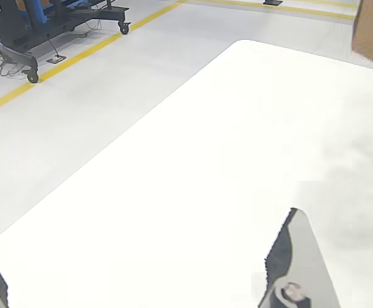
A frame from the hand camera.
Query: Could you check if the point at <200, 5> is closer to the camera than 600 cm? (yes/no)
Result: Yes
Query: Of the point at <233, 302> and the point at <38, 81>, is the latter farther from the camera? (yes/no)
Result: Yes
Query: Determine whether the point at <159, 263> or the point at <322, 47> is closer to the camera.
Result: point at <159, 263>
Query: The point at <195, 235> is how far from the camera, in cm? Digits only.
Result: 36.2
